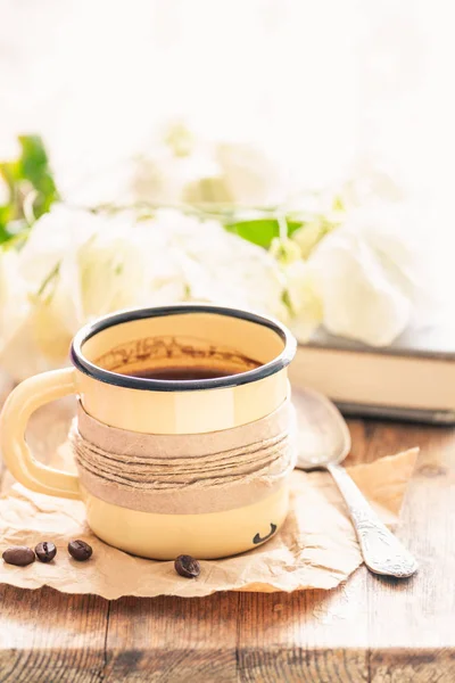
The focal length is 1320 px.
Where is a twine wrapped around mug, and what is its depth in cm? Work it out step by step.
Position in the image: (184, 463)
Endpoints: (77, 466), (294, 461)
Size in the image = √((294 − 77)² + (466 − 461)²) = 217 px
True size ≈ 7.8 cm
Depth = focal length × true size ÷ size in the image = 1320 × 7.8 ÷ 217 = 47.4 cm
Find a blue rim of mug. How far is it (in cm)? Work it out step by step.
Position in the image: (179, 384)
Endpoints: (69, 354), (295, 350)
Size in the image = √((295 − 69)² + (354 − 350)²) = 226 px
True size ≈ 8.1 cm
Depth = focal length × true size ÷ size in the image = 1320 × 8.1 ÷ 226 = 47.3 cm
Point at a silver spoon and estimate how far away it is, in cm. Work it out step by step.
Position in the image: (329, 458)
Endpoints: (299, 389), (397, 576)
Size in the image = √((397 − 299)² + (576 − 389)²) = 211 px
True size ≈ 8.9 cm
Depth = focal length × true size ÷ size in the image = 1320 × 8.9 ÷ 211 = 55.7 cm
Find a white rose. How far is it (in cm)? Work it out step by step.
Position in the image: (372, 274)
Endpoints: (356, 338), (390, 205)
Size in the image = √((390 − 356)² + (338 − 205)²) = 137 px
True size ≈ 6.2 cm
Depth = focal length × true size ÷ size in the image = 1320 × 6.2 ÷ 137 = 59.7 cm
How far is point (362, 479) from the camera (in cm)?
54.7
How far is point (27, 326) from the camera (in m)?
0.603
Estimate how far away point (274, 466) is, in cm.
48.8
